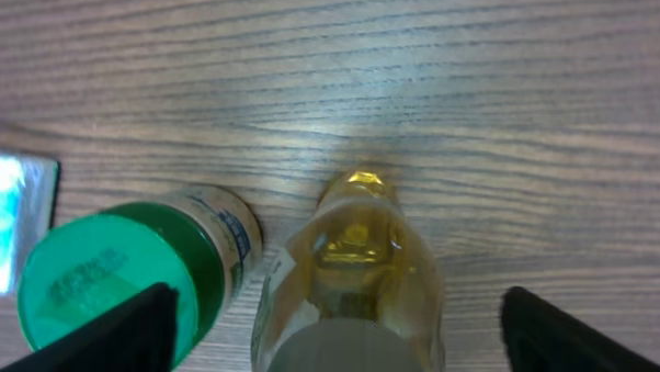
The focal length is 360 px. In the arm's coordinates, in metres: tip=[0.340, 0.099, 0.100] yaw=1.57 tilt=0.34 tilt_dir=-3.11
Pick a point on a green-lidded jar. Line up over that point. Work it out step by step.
Green-lidded jar: pixel (179, 239)
Spot straight below the gripper: (350, 217)
Error right in the image: about -0.061 m
Error up in the image: about 0.007 m (measured in the arm's xy plane; from this camera angle, the point appears below the landing spot)
Image right, in the arm's axes = (cos(yaw), sin(yaw)) = (cos(1.57), sin(1.57)) = (0.001, 1.000)
Image up, in the arm's axes = (-sin(yaw), cos(yaw)) = (-1.000, 0.001)
Move = error right * image right + error up * image up = -0.061 * (0.001, 1.000) + 0.007 * (-1.000, 0.001) = (-0.007, -0.061) m
Goal = tip + move = (0.340, 0.099) + (-0.007, -0.061) = (0.333, 0.038) m
Length of the move = sqrt((-0.007)^2 + (-0.061)^2) = 0.061 m
Lined up to begin with (within 0.02 m)? 0.061 >= 0.02, so no
